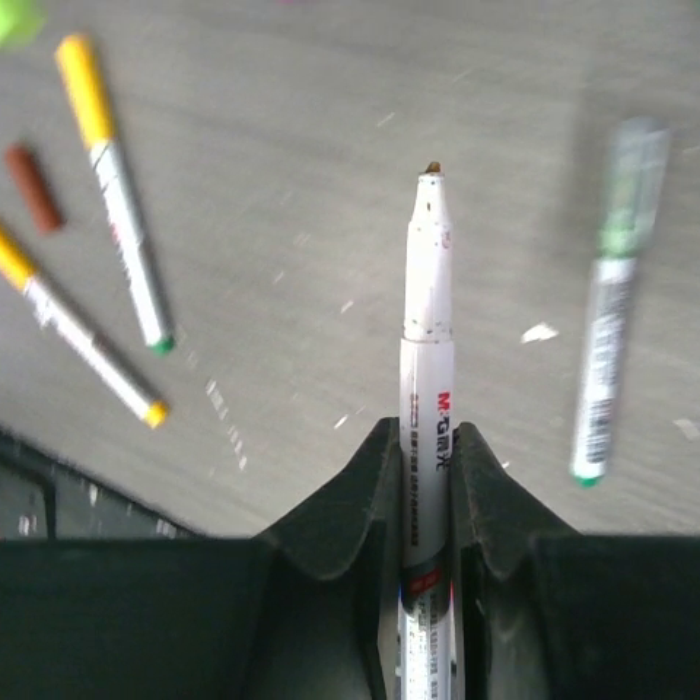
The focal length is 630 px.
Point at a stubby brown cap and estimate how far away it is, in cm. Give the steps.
Pixel: (34, 187)
Edge pixels: (11, 146), (54, 230)
Apparent span = √((54 - 11)² + (230 - 146)²) = 94 px
Physical span ≈ 4.2 cm
Distance from the camera = focal length × physical span / apparent span = 630 × 4.2 / 94 = 28.1 cm
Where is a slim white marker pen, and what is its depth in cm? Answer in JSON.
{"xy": [426, 292], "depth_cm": 12.1}
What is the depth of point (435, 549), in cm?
12.2
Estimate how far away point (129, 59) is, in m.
0.264
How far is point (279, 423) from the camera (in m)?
0.310
